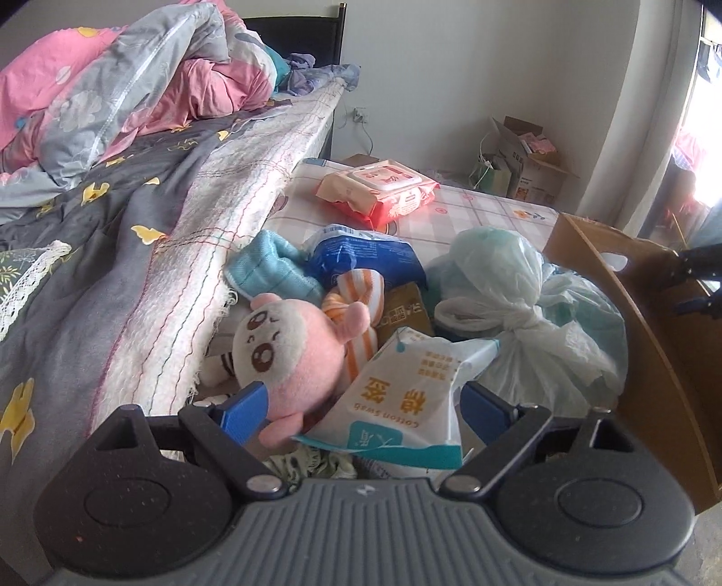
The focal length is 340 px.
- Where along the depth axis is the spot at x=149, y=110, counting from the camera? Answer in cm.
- It's 61.8 centimetres away.
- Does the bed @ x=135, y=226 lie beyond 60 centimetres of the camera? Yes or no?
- no
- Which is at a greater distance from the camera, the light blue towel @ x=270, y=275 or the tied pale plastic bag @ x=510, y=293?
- The light blue towel.
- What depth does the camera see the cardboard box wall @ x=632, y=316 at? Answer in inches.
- Depth: 9.7 inches.
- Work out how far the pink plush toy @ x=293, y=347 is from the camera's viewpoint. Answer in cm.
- 22.8 centimetres from the camera.
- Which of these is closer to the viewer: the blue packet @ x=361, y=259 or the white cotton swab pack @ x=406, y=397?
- The white cotton swab pack, it seems.
